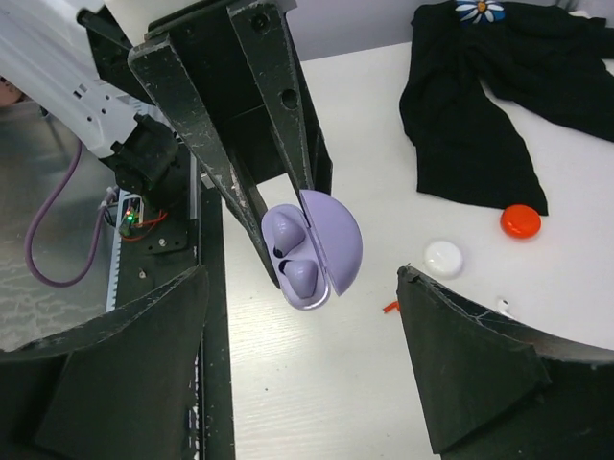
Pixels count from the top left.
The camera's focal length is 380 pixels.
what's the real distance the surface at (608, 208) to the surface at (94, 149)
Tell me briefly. That's roughly 67 cm.
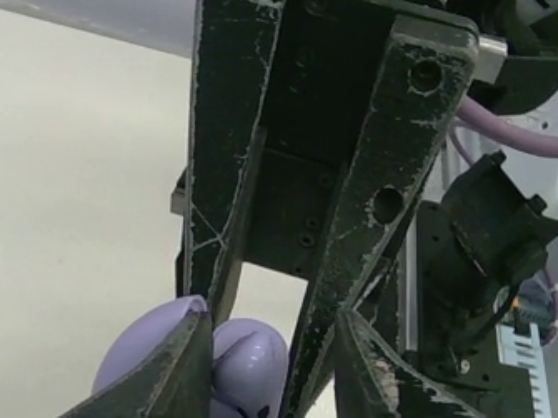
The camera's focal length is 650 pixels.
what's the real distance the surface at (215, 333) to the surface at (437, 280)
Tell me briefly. That's roughly 44 cm.
